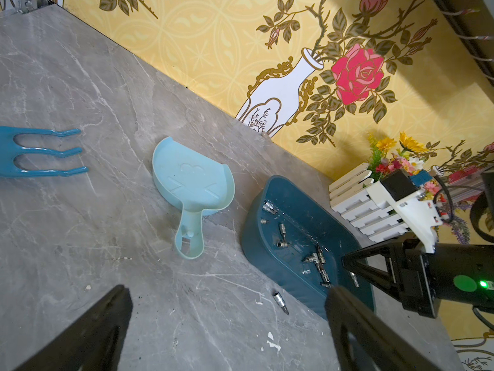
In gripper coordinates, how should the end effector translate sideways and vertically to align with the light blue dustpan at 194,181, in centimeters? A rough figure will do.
5 centimeters left, 7 centimeters down

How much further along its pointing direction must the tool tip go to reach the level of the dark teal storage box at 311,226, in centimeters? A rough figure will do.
28 centimeters

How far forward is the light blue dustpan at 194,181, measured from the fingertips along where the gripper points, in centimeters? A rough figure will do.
26 centimeters

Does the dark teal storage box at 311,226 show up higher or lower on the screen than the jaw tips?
higher

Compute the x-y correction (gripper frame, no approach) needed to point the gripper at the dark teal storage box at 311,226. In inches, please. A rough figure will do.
7 inches right, 7 inches down

